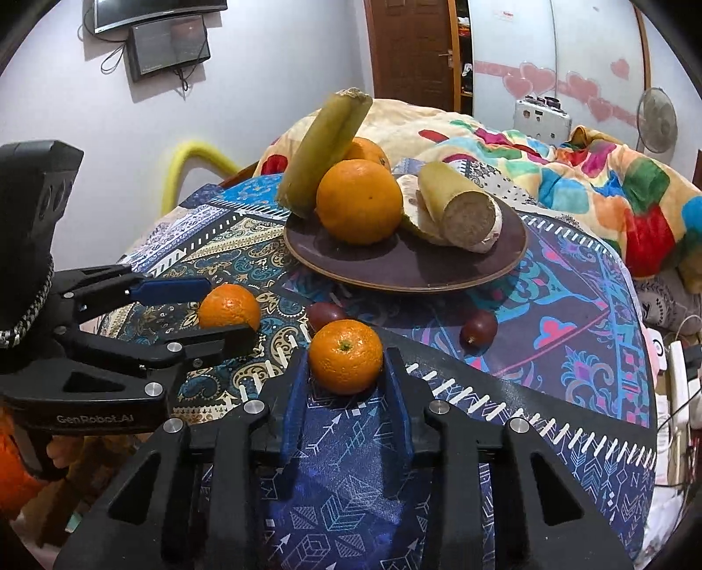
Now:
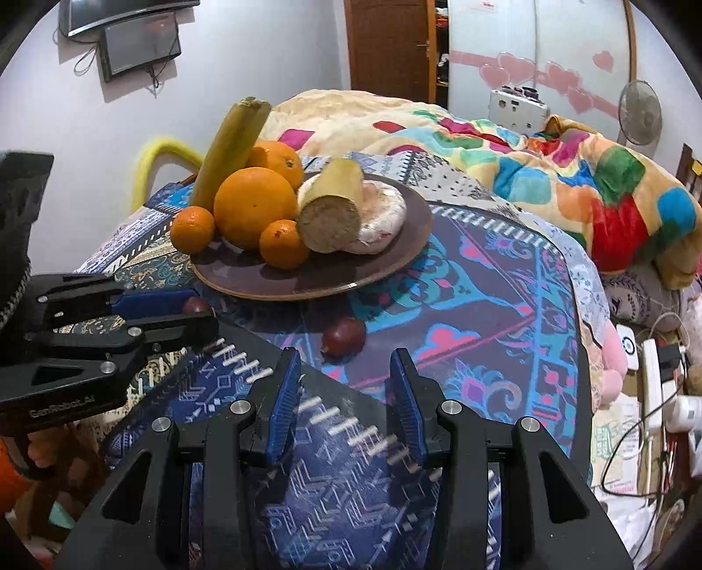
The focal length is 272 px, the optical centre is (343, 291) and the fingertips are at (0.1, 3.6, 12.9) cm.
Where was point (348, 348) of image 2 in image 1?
[489, 339]
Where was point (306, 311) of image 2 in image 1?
[435, 305]
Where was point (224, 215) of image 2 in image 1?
[333, 206]
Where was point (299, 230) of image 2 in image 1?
[426, 225]
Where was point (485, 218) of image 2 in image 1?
[554, 225]
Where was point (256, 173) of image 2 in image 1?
[369, 166]
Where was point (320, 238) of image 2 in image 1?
[460, 232]
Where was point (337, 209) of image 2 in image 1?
[477, 206]
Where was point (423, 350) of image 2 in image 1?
[540, 338]
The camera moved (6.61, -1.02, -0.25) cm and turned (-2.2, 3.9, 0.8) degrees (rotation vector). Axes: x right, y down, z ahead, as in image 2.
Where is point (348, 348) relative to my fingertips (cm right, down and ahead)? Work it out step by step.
In image 1: (489, 339)
Lens distortion: too large to triangulate
Estimated depth ~ 13.6 cm
Right of the camera = (x - centre x) * depth / focal length = (348 - 343) * 13.6 / 272 = 0.2 cm
Down from the camera = (y - centre y) * depth / focal length = (348 - 291) * 13.6 / 272 = 2.8 cm
Offset = (right, down, depth) - fingertips = (0.2, 2.8, 13.6) - (0.1, 3.6, 12.9) = (0.1, -0.8, 0.7) cm
Would the fingertips close on that exact spot? maybe
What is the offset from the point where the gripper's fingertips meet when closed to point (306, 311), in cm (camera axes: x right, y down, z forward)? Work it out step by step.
In image 1: (435, 305)
Lens distortion: small
Without the rotation = (435, 305) rotated by (2.2, -3.9, -0.8) degrees = (415, 293)
Disparity in x = 415 - 306 = 109 px
Pixels from centre = 415 - 343 = 72 px
Depth = (focal length * move right - pixels from centre * move ahead) / disparity = (272 * 6.61 - 72 * (-0.25)) / 109 = (1797.92 - (-18)) / 109 = 1815.92 / 109 = 16.7 cm
Right of the camera = (x - centre x) * depth / focal length = (306 - 343) * 16.7 / 272 = -2.3 cm
Down from the camera = (y - centre y) * depth / focal length = (311 - 291) * 16.7 / 272 = 1.2 cm
Offset = (right, down, depth) - fingertips = (-2.3, 1.2, 16.7) - (0.1, 3.6, 12.9) = (-2.4, -2.4, 3.8) cm
Would the fingertips close on that exact spot? no
